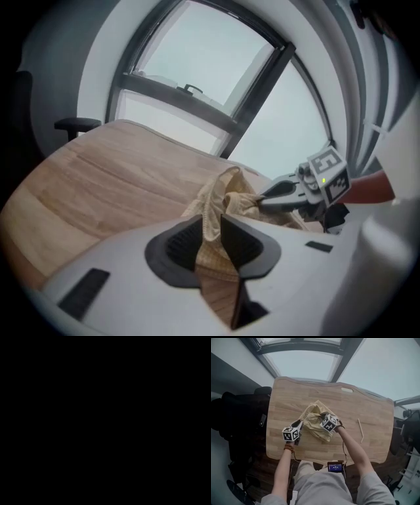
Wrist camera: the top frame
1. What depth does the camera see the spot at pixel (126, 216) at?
10.6 cm.
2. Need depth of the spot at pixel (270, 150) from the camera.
95.4 cm.
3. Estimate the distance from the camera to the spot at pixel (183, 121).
66.7 cm.
